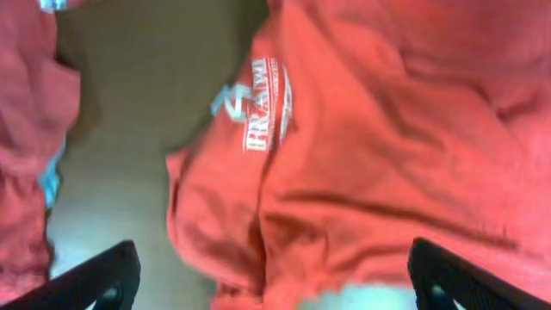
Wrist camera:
**Question:** For someone looking through this camera's viewfinder, is the orange fabric at (x=410, y=158) on their left or right?
1. right
2. left
**Answer:** 1

**Question:** If this photo were flipped top to bottom, which half would the part of the orange fabric at (x=410, y=158) appear in, left or right?
1. left
2. right
**Answer:** 2

